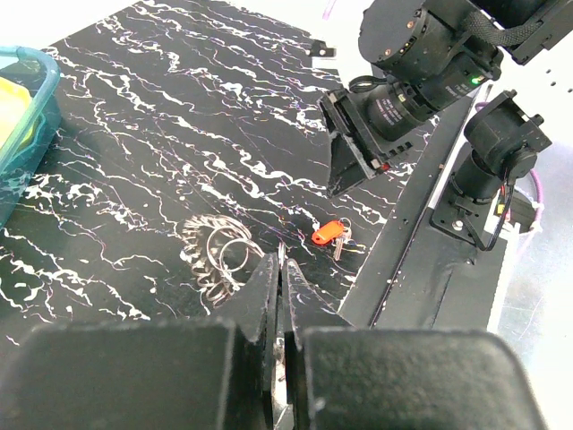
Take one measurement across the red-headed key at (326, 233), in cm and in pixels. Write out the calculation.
Physical size ~ 4.6 cm
Edges: (314, 241), (342, 224)
Size in pixels = sqrt((342 - 314)**2 + (241 - 224)**2) = 33 px
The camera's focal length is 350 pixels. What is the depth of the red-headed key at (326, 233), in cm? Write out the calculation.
Distance from the camera = focal length * physical size / size in pixels = 350 * 4.6 / 33 = 48.8 cm
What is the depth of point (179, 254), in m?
0.43
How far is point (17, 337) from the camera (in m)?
0.36
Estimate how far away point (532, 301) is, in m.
0.44
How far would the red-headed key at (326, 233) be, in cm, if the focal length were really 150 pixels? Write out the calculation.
Distance from the camera = focal length * physical size / size in pixels = 150 * 4.6 / 33 = 20.9 cm
